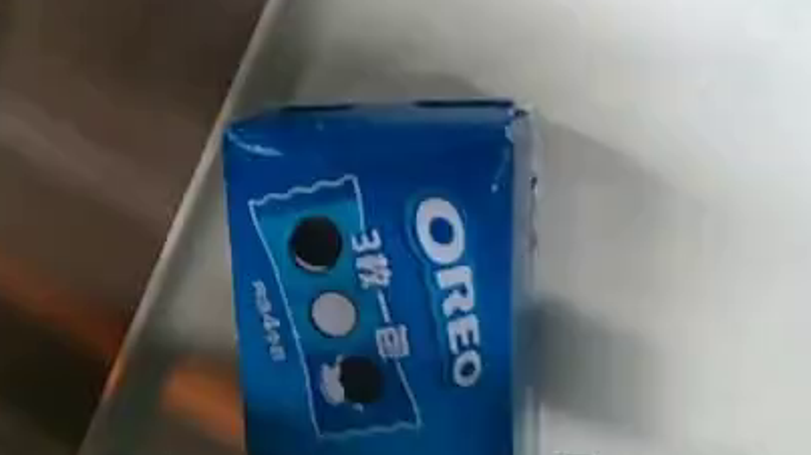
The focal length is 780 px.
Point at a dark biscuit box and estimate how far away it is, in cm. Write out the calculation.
Position in the image: (377, 216)
Edge pixels: (245, 412), (523, 403)
Apparent size = √((523 − 245)² + (412 − 403)²) = 278 px
Actual size ≈ 5.9 cm
Depth = focal length × actual size ÷ apparent size = 780 × 5.9 ÷ 278 = 16.6 cm
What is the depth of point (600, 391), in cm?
21.0
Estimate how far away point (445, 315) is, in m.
0.15
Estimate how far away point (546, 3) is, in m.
0.19
